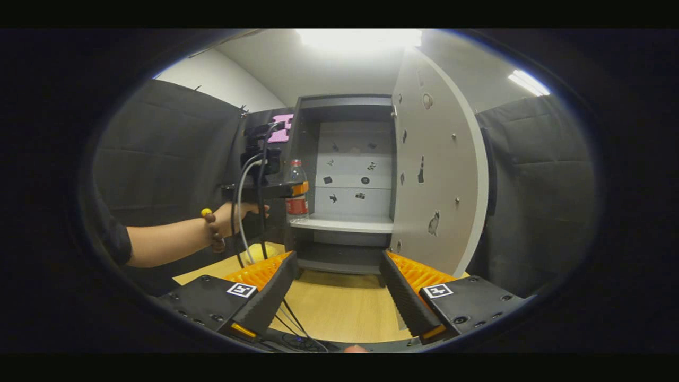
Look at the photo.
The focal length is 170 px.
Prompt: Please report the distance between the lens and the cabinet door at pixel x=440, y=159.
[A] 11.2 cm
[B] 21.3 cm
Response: [B] 21.3 cm

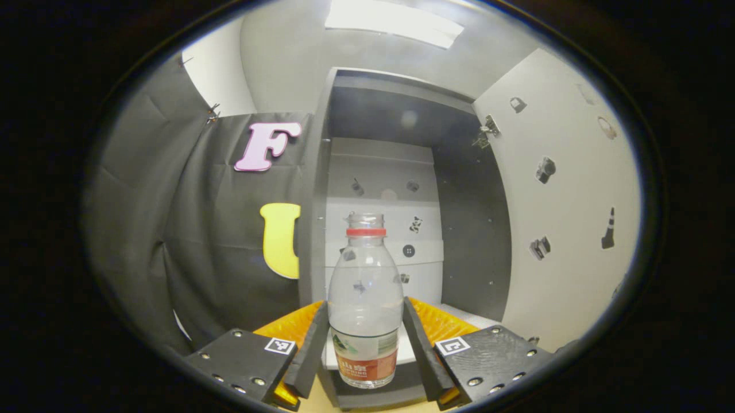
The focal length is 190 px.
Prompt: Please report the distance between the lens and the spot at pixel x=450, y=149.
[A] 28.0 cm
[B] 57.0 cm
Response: [B] 57.0 cm

